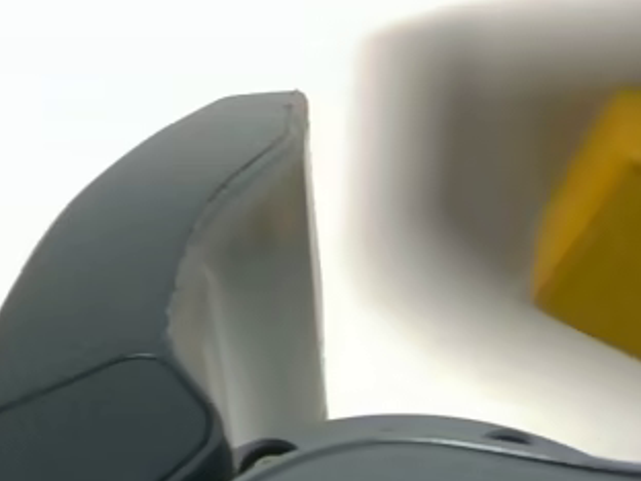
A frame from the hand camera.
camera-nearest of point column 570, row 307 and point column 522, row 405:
point column 570, row 307
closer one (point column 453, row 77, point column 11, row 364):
point column 11, row 364
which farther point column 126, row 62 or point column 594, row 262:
point column 126, row 62
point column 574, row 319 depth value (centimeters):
16.8
